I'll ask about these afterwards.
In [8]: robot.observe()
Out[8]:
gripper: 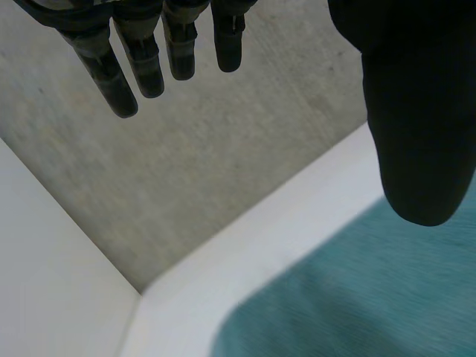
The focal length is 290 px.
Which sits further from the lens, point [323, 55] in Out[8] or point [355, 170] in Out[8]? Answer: point [323, 55] in Out[8]
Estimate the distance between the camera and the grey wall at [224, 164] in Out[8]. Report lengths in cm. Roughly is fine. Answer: 67 cm
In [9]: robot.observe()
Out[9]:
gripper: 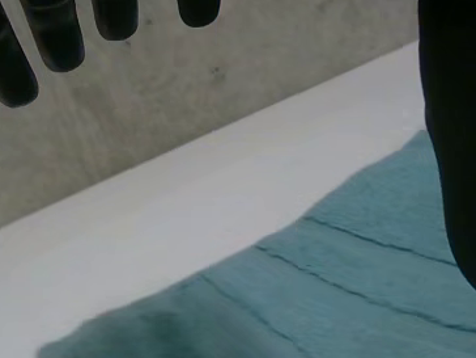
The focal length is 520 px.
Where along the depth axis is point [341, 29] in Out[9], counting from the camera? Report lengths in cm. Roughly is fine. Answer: 82 cm
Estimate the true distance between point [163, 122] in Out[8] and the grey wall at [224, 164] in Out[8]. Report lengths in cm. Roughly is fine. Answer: 16 cm
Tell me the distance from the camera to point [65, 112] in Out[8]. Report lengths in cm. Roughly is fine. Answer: 60 cm
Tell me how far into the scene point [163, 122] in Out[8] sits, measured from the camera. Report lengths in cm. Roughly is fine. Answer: 63 cm
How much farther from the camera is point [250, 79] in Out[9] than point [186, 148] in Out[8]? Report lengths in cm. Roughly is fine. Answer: 10 cm
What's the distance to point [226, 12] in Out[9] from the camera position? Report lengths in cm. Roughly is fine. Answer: 71 cm
